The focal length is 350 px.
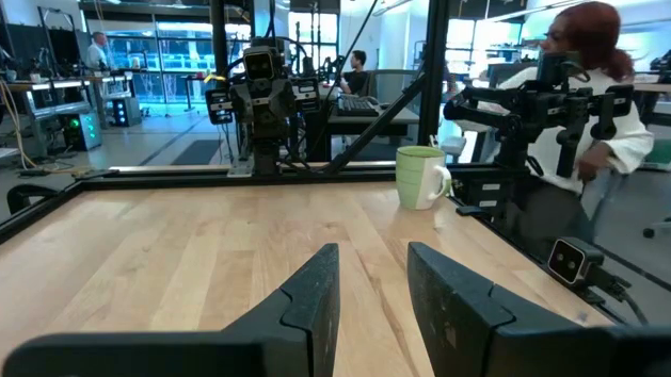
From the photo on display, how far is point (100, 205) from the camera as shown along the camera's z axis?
649mm

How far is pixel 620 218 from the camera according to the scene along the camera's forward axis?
3.011m

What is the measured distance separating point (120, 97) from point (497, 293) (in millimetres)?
5905

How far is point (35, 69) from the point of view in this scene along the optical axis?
4.128 m

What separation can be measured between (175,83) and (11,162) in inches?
86.51

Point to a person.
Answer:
(628, 140)

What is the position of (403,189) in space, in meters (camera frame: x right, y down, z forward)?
(0.132, 0.001, 0.665)

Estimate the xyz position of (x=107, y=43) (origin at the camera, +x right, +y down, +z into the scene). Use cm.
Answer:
(-317.8, -202.8, 482.1)

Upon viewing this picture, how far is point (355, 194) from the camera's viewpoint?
74.6cm

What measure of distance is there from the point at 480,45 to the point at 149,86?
4772 millimetres

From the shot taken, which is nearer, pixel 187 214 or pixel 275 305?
pixel 275 305

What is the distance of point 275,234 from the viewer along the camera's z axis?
549 millimetres

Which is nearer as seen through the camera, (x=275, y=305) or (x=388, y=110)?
(x=275, y=305)

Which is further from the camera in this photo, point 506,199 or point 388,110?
point 506,199

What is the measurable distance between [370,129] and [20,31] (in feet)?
17.012

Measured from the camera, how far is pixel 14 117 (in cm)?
403.3

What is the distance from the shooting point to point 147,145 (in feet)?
15.219

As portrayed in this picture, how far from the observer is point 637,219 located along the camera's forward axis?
9.803 ft
